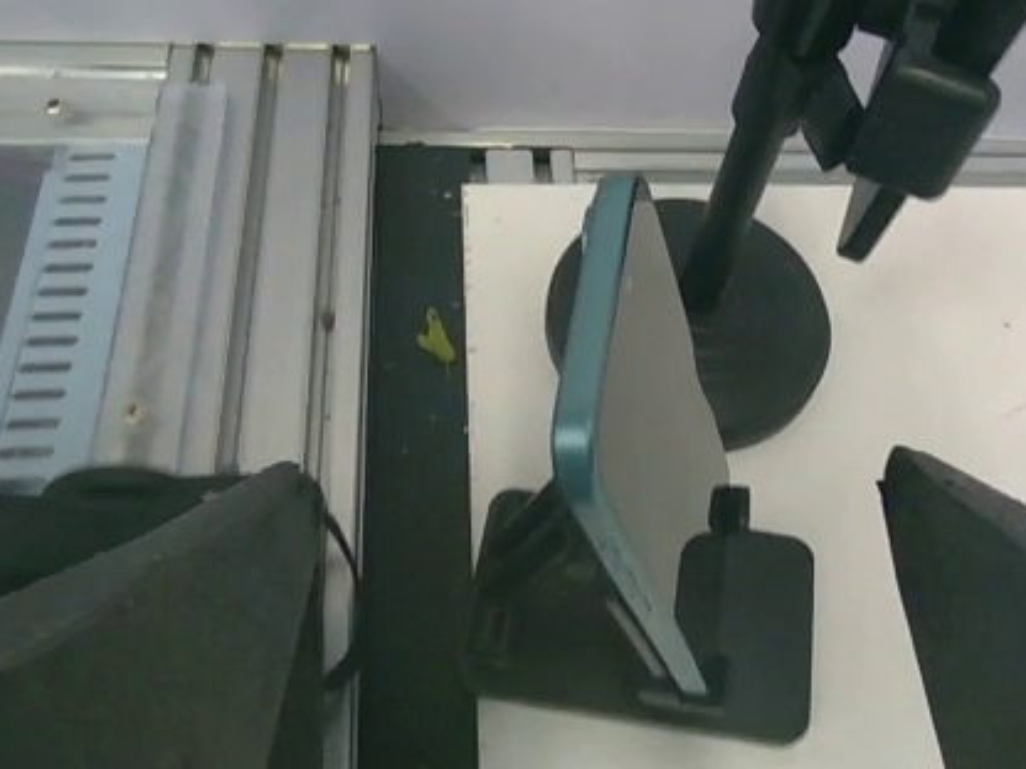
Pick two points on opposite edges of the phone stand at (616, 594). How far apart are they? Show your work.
Actual size ≈ 11.1 cm
Opposite edges: (478, 573), (812, 624)
Size in pixels = √((812 - 478)² + (624 - 573)²) = 338 px
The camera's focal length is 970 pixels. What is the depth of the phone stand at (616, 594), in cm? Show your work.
Depth = focal length · actual size / size in pixels = 970 · 11.1 / 338 = 31.9 cm
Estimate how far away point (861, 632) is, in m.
0.332
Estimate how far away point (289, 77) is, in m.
0.434
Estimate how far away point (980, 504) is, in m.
0.120
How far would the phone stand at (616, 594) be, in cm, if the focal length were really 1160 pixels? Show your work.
Depth = focal length · actual size / size in pixels = 1160 · 11.1 / 338 = 38.1 cm
